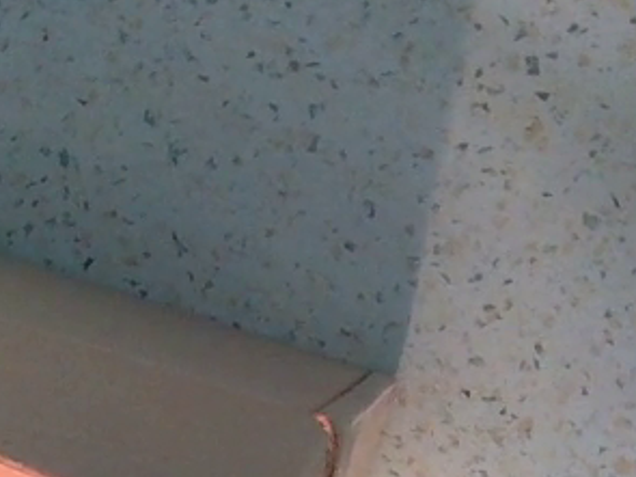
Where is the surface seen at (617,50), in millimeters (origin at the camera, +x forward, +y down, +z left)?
(210, -44, -71)

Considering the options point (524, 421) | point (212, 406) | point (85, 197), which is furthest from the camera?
point (85, 197)

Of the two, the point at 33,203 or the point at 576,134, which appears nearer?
the point at 576,134

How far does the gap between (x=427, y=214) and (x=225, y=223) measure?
52 millimetres

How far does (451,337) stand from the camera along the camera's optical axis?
0.21m

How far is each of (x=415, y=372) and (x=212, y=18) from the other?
0.11m

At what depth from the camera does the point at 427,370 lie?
211 millimetres

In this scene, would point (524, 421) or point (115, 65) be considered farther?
point (115, 65)

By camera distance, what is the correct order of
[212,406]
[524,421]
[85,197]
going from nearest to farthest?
[212,406]
[524,421]
[85,197]

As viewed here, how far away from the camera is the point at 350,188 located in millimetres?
217

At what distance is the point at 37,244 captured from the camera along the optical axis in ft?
0.75

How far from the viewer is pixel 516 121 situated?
212 millimetres

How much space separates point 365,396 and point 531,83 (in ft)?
0.29

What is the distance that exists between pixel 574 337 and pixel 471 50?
0.07 metres

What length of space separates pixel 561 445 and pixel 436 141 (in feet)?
0.26

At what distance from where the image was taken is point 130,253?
22.5 centimetres

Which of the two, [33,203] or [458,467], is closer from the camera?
[458,467]

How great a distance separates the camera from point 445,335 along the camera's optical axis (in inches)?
8.31

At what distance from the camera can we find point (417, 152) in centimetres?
21.5

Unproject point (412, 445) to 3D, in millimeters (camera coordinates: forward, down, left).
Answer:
(210, 52, -24)

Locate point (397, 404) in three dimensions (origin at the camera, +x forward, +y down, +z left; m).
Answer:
(0.212, 0.042, -0.020)

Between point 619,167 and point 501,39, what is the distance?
42 mm

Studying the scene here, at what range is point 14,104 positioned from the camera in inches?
9.19
